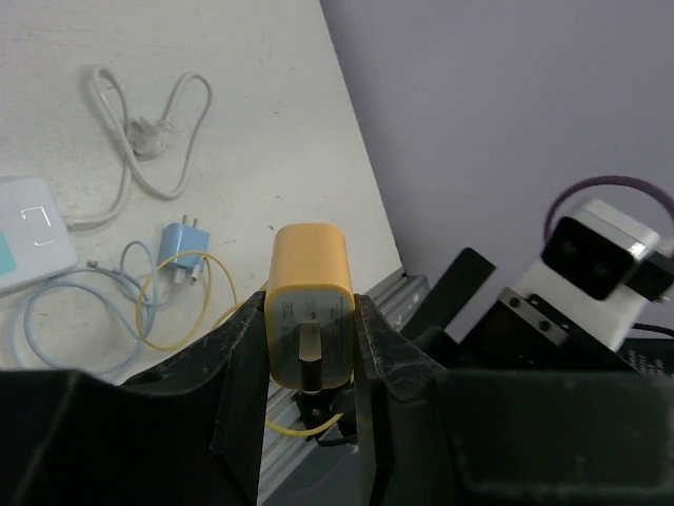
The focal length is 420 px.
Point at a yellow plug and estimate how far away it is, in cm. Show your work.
Location: (308, 300)
Opposite edges: (264, 308), (354, 308)
Size in pixels = 354 - 264 = 90 px
Real size: about 2.6 cm
Distance from the camera = focal length * real size / size in pixels = 420 * 2.6 / 90 = 12.1 cm
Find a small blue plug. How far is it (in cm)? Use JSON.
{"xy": [184, 240], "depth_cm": 41.7}
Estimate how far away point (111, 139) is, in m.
0.401
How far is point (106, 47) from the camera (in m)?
0.409
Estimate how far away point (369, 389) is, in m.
0.064
